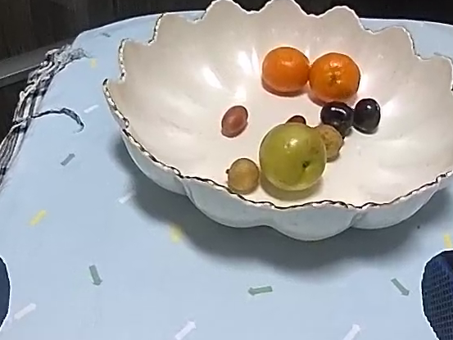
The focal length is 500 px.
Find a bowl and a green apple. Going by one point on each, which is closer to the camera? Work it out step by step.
Bowl: pixel (201, 65), depth ≈ 46.2 cm
Green apple: pixel (292, 154), depth ≈ 33.7 cm
Compare the depths: 33.7 < 46.2
Closer: green apple
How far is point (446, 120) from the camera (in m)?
0.375
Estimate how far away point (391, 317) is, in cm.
27.6
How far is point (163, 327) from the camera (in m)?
0.272
